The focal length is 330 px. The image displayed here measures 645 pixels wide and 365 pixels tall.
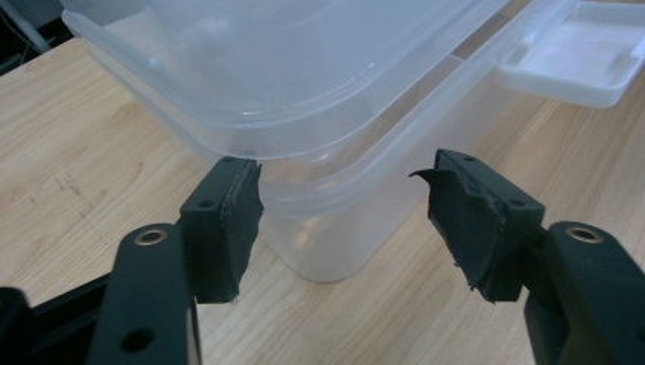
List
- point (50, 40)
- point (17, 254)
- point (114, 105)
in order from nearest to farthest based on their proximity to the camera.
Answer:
point (17, 254), point (114, 105), point (50, 40)

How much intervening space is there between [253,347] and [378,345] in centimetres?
6.6

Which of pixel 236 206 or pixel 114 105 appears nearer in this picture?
pixel 236 206

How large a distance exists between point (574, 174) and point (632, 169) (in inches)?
1.38

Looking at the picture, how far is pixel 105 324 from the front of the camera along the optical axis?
5.0 cm

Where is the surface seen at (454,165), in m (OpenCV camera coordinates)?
(0.038, -0.005, 0.095)

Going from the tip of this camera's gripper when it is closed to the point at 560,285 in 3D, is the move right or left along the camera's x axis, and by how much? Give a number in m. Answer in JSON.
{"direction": "right", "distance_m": 0.033}

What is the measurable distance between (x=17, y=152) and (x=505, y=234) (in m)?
0.37

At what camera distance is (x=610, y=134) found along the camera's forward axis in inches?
8.96

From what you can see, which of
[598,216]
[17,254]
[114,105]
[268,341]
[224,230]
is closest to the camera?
[224,230]

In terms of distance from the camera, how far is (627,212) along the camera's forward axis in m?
0.20

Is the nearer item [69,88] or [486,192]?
[486,192]

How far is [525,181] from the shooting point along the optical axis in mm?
214

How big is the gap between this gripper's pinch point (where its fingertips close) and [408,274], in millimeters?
96

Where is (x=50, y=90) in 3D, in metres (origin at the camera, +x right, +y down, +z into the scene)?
(-0.273, -0.093, 0.331)

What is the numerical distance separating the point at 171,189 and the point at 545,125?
0.28 m

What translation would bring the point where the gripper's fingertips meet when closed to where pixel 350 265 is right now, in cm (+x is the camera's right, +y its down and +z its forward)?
(0.6, 3.9, 6.9)

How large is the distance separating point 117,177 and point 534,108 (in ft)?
1.06

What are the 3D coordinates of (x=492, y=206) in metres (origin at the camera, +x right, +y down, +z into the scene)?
(0.040, 0.006, 0.076)

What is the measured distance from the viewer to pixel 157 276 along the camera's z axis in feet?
0.19

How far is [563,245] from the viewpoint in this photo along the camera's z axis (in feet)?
0.21

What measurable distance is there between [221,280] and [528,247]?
0.233 ft

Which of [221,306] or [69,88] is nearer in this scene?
[221,306]

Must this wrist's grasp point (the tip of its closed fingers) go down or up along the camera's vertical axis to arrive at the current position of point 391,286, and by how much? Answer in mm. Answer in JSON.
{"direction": "down", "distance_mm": 52}

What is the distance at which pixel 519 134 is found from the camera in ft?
0.77

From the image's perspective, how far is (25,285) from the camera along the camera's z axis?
20.9cm

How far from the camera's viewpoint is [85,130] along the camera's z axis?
290 mm
